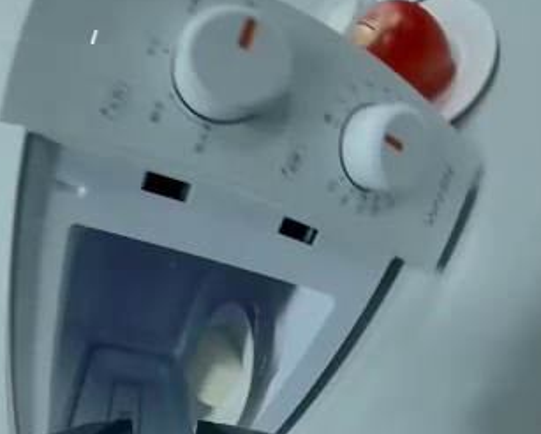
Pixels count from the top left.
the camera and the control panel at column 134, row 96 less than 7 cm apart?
no
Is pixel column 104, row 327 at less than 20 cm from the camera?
no
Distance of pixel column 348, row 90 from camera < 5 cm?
no
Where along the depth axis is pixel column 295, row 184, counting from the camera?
approx. 12 cm
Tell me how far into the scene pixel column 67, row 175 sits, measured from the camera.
approx. 11 cm
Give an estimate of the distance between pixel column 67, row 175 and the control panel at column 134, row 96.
approx. 6 cm
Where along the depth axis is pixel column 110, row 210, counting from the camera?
approx. 12 cm
